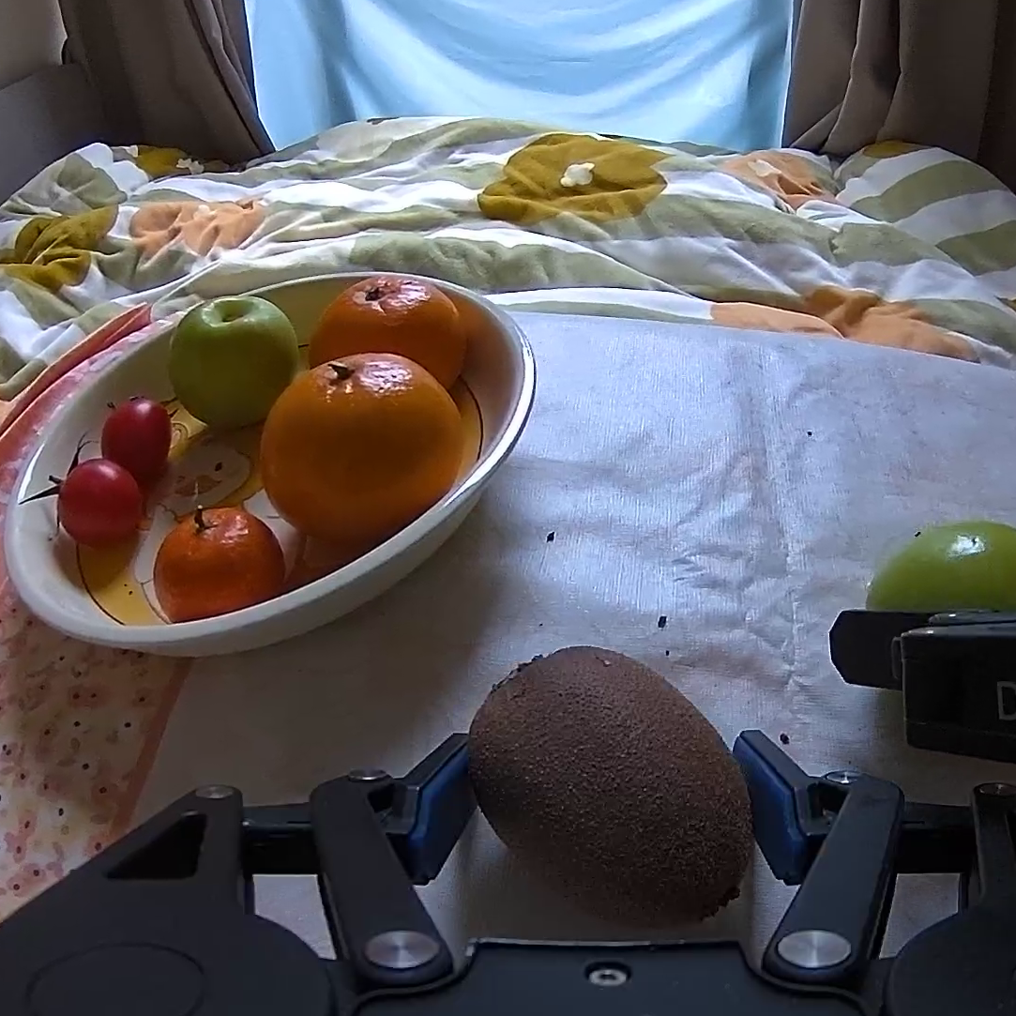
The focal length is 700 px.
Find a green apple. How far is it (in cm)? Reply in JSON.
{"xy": [235, 352], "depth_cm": 21.6}
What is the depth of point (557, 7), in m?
1.04
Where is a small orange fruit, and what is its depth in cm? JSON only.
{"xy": [407, 317], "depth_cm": 22.1}
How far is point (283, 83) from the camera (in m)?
1.13
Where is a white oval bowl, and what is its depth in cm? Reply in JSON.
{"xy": [501, 364], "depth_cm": 23.5}
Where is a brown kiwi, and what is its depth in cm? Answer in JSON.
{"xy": [605, 780], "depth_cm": 11.7}
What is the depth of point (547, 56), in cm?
112.2
